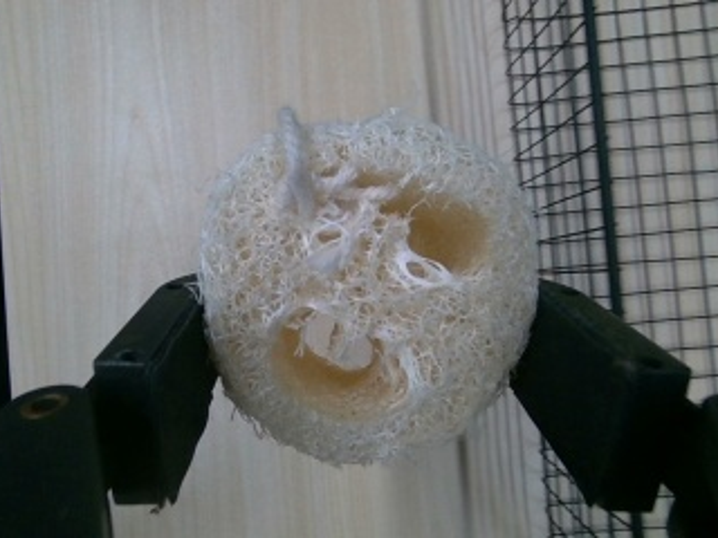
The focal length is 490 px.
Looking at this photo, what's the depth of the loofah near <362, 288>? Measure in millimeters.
69 millimeters
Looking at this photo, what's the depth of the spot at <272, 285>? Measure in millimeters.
67 millimeters
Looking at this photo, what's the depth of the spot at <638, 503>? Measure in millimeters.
72 millimeters
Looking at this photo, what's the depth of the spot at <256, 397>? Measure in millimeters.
71 millimeters
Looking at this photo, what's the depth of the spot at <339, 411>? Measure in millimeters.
71 millimeters
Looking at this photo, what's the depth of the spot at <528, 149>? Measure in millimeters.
230 millimeters
